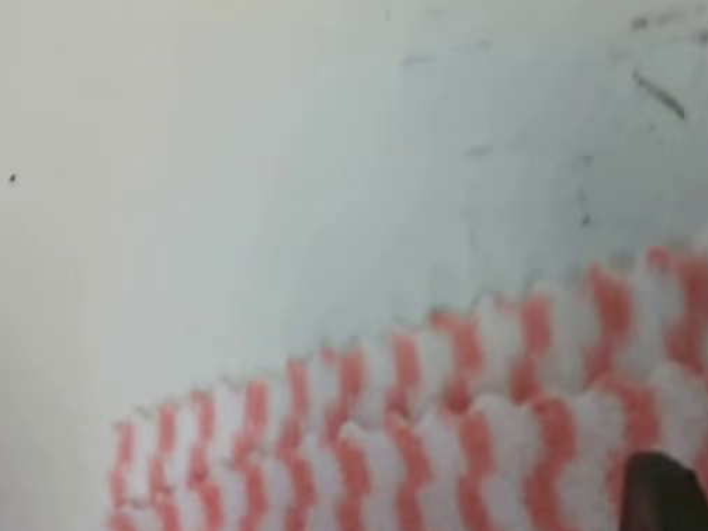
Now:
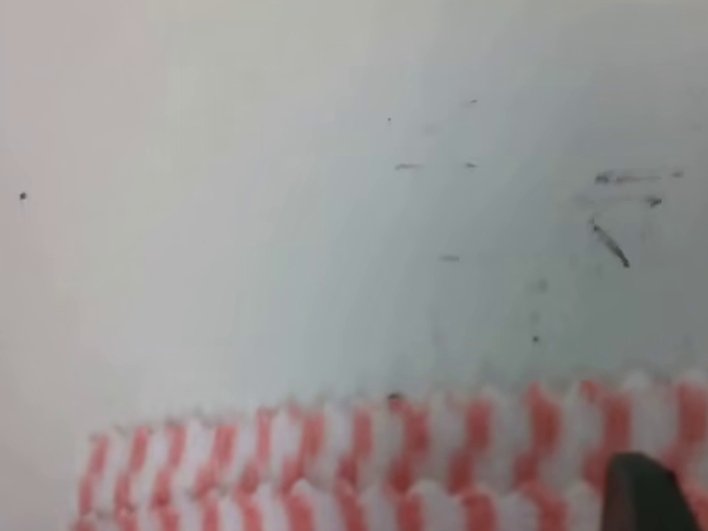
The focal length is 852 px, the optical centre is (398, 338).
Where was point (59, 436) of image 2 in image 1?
[81, 430]
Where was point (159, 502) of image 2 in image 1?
[196, 477]
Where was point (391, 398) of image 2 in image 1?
[433, 315]
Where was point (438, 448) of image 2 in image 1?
[495, 358]
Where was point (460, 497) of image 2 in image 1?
[528, 406]
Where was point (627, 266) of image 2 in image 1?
[682, 116]
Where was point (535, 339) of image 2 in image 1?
[585, 220]
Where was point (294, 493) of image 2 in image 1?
[341, 439]
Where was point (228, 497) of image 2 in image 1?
[270, 457]
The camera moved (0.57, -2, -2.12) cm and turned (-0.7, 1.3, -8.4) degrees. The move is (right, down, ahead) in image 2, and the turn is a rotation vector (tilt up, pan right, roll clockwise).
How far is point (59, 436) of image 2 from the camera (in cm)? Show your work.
Same point in image 1: (81, 430)
Lens distortion: small
Without the rotation = (81, 430) rotated by (0.7, -1.3, 8.4) degrees = (50, 371)
Shift in y = 371 - 436 = -65 px
Pixels from centre = 371 - 338 = 33 px
Depth = (focal length * move down - pixels from centre * move ahead) / shift = (852 * (-2) - 33 * (-2.12)) / (-65) = (-1704 - (-69.96)) / (-65) = -1634.04 / (-65) = 25.1 cm
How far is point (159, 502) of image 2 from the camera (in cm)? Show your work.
Same point in image 1: (196, 477)
Lens distortion: small
Without the rotation = (196, 477) rotated by (0.7, -1.3, 8.4) degrees = (158, 435)
Shift in y = 435 - 502 = -67 px
Pixels from centre = 435 - 338 = 97 px
Depth = (focal length * move down - pixels from centre * move ahead) / shift = (852 * (-2) - 97 * (-2.12)) / (-67) = (-1704 - (-205.64)) / (-67) = -1498.36 / (-67) = 22.4 cm
